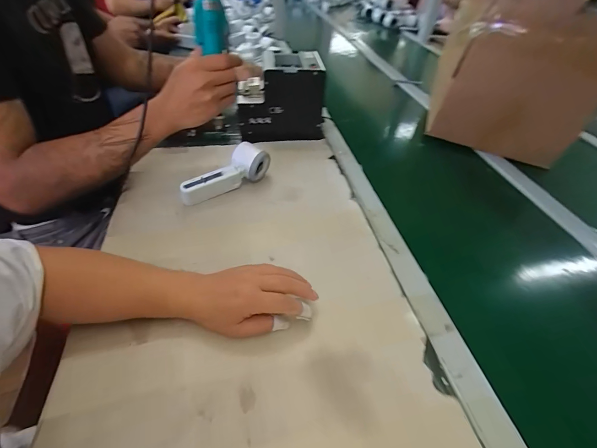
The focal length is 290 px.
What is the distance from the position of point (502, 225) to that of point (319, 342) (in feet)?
1.965

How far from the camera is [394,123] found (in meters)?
1.621

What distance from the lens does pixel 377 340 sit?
0.340m

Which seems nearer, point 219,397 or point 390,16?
point 219,397

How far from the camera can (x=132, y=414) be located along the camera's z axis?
278mm

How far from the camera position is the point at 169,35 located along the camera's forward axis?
1.105 meters

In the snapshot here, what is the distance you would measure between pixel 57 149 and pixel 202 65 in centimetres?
24.7

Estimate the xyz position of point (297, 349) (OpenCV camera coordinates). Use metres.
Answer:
(-0.001, 0.140, 0.328)

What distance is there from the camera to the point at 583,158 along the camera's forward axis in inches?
24.60

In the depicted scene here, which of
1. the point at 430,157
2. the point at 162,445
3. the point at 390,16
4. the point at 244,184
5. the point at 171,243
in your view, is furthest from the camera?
the point at 390,16

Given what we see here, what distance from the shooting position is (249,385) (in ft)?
0.975

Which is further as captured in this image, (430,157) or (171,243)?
(430,157)

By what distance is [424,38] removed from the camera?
1346mm

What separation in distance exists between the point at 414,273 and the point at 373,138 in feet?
4.829

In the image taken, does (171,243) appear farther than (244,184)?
No

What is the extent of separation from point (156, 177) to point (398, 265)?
1.481ft

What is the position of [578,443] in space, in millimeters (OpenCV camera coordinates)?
(411, 321, 430)

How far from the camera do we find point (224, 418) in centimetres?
27.6

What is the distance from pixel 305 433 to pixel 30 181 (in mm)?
500

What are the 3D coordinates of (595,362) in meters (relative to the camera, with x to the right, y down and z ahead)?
(0.464, 0.216, 0.458)

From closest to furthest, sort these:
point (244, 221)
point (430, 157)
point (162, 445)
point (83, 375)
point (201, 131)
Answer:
point (162, 445), point (83, 375), point (244, 221), point (201, 131), point (430, 157)

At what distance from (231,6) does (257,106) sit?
1.126m

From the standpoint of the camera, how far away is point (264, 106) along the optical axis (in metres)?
0.616
